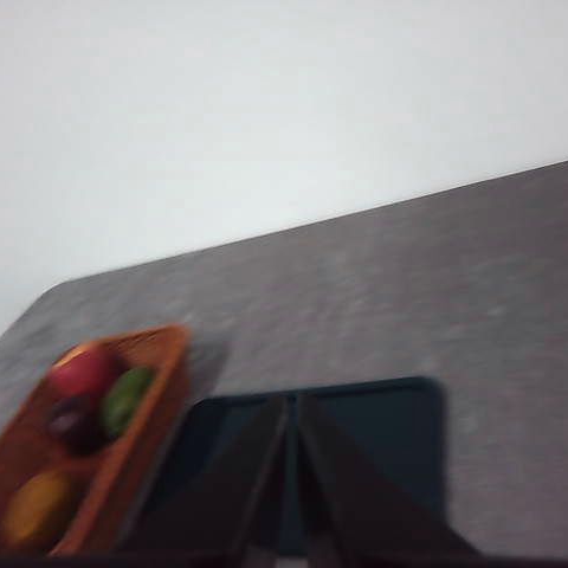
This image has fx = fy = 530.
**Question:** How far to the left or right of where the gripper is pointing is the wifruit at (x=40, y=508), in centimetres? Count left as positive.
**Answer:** 21.5

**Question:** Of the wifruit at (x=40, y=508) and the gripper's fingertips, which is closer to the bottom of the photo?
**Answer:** the wifruit at (x=40, y=508)

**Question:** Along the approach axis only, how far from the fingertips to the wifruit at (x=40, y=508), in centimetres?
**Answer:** 25.9

